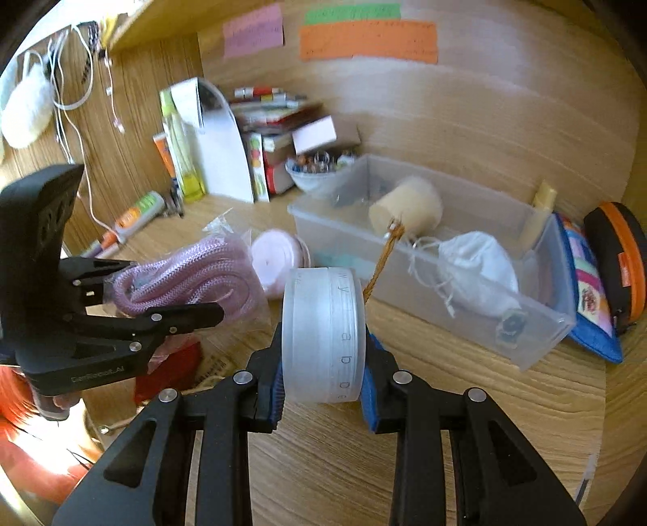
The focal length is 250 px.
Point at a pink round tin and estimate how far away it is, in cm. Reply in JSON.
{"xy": [279, 259], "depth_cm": 20.5}
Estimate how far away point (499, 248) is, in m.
0.20
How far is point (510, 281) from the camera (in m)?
0.19
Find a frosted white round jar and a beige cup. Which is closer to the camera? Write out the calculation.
Frosted white round jar: pixel (323, 336), depth ≈ 8.8 cm
Beige cup: pixel (404, 206), depth ≈ 23.9 cm
Comparison: 8.8 < 23.9
Closer to the camera: frosted white round jar
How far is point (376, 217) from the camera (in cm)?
25.9
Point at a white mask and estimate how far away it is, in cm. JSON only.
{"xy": [477, 263], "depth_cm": 19.5}
